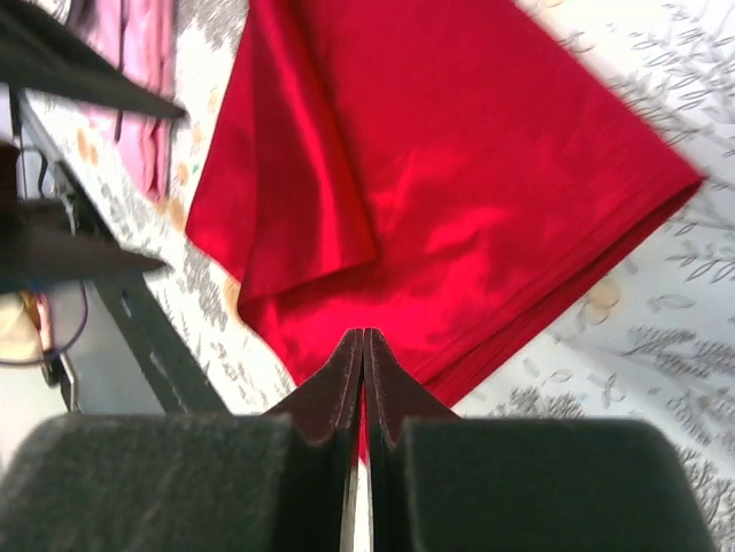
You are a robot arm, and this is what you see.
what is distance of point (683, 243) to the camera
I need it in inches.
Approx. 6 in
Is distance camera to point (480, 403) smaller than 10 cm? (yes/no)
No
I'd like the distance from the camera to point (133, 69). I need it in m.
Approx. 0.38 m
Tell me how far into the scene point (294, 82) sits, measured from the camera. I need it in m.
Approx. 0.23 m
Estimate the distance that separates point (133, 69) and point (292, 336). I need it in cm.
Approx. 28 cm
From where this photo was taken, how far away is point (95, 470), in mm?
Approx. 32 mm
